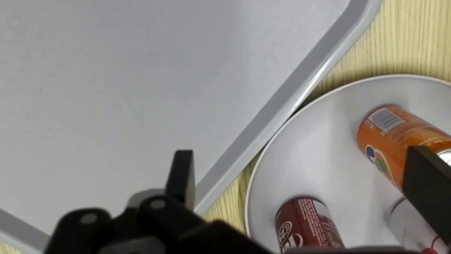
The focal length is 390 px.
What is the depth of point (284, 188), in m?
0.39
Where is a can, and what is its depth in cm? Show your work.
Position in the image: (304, 223)
Endpoints: (275, 226), (333, 221)
Apparent span = sqrt((333 - 275)^2 + (226 - 221)^2) = 58 px
Real span: about 5.4 cm
Distance from the camera = focal length * real span / apparent span = 390 * 5.4 / 58 = 36.3 cm
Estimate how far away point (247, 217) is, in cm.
37.9
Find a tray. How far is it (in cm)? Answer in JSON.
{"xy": [92, 49], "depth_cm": 33.1}
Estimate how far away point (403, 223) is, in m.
0.38
